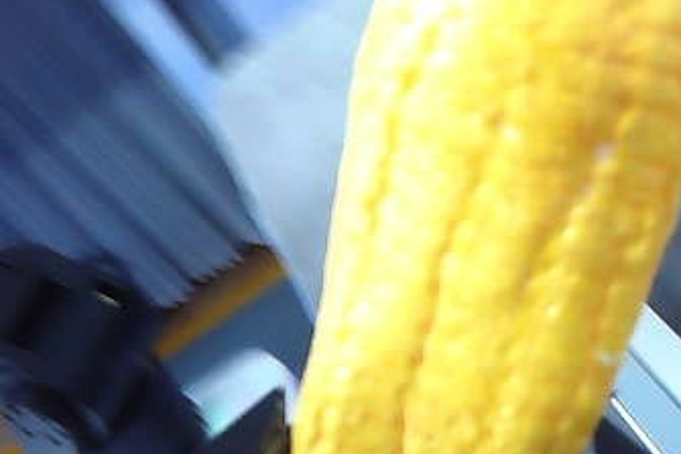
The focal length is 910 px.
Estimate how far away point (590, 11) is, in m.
0.09
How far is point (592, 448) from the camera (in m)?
0.10
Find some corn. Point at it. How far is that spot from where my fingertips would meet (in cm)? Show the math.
Where the fingertips would meet: pixel (430, 453), depth ≈ 12.3 cm
Corn: pixel (539, 62), depth ≈ 9.2 cm
Forward = object depth - fingertip depth = 9.2 - 12.3 = -3.1 cm
Right of the fingertips ≈ 1.1 cm
Down from the fingertips ≈ -4.7 cm
Total distance = √(forward² + right² + down²) = √((-3.1)² + 1.1² + (-4.7)²) = 5.7 cm
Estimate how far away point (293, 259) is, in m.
0.65
